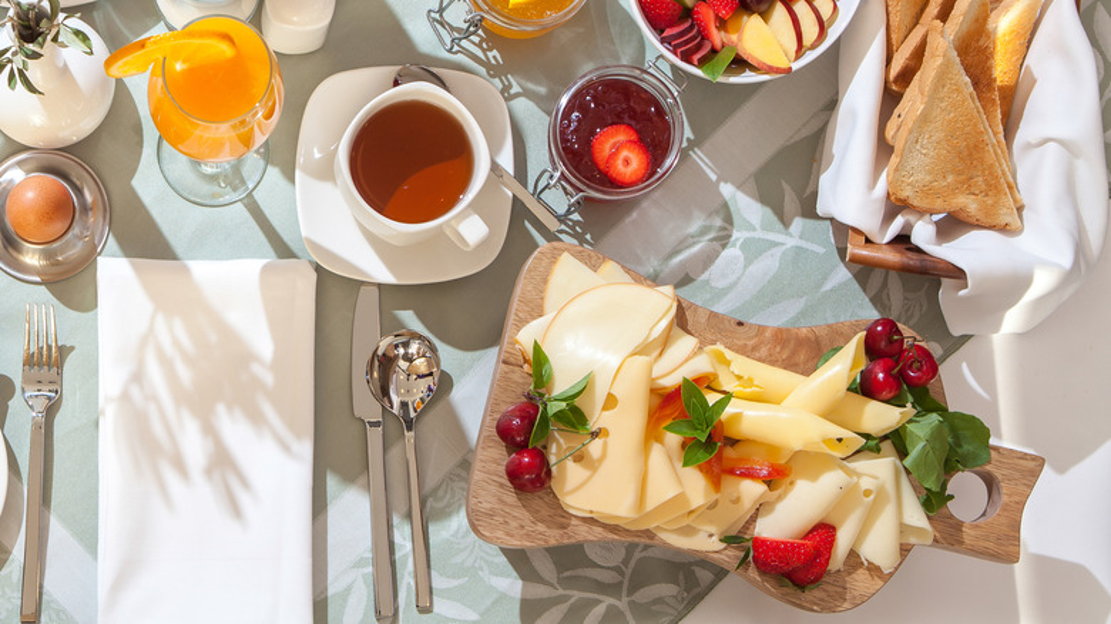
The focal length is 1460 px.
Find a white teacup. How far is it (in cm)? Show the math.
Pixel: (462, 208)
Endpoints: (386, 91), (463, 248)
Span in the image = sqrt((463 - 386)^2 + (248 - 91)^2) = 175 px
Actual span: about 10.9 cm
Depth = focal length * actual span / span in the image = 1460 * 10.9 / 175 = 90.9 cm
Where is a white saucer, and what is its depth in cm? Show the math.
Pixel: (336, 215)
Endpoints: (299, 150), (507, 230)
Span in the image = sqrt((507 - 299)^2 + (230 - 150)^2) = 223 px
Actual span: about 14.5 cm
Depth = focal length * actual span / span in the image = 1460 * 14.5 / 223 = 94.9 cm
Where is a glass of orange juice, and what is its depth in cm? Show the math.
Pixel: (208, 104)
Endpoints: (190, 23), (231, 203)
Span in the image = sqrt((231 - 190)^2 + (203 - 23)^2) = 185 px
Actual span: about 11.0 cm
Depth = focal length * actual span / span in the image = 1460 * 11.0 / 185 = 86.8 cm
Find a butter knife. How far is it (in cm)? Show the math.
Pixel: (373, 443)
Endpoints: (362, 287), (385, 617)
Span in the image = sqrt((385 - 362)^2 + (617 - 287)^2) = 331 px
Actual span: about 21.5 cm
Depth = focal length * actual span / span in the image = 1460 * 21.5 / 331 = 94.8 cm
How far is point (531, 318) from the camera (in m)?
0.94
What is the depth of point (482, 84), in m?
0.96
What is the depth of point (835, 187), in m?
0.98
